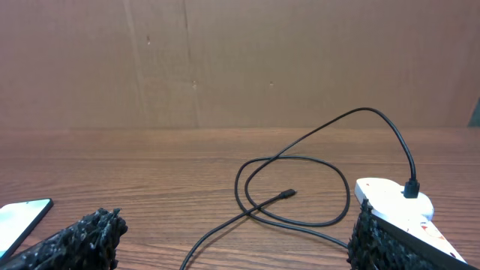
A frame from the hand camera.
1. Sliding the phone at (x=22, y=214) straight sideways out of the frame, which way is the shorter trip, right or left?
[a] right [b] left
[b] left
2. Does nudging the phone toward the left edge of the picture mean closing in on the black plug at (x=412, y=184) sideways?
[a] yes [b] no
[b] no
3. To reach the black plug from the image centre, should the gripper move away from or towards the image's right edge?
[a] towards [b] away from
[a] towards
